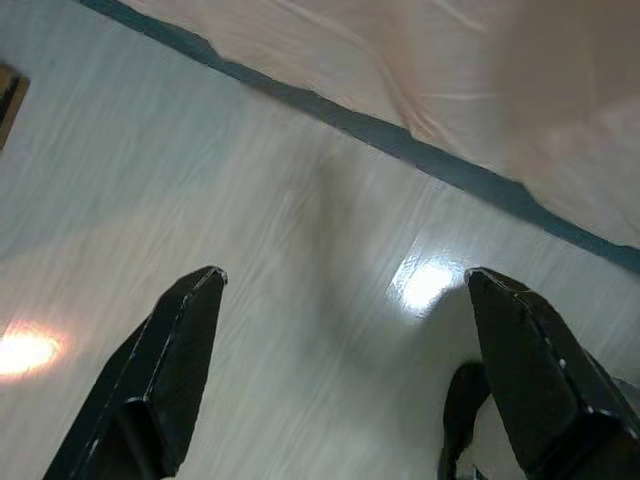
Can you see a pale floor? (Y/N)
Y
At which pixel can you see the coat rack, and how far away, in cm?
not visible
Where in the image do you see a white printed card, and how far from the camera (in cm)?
no white printed card in view
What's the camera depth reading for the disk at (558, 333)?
disk not found
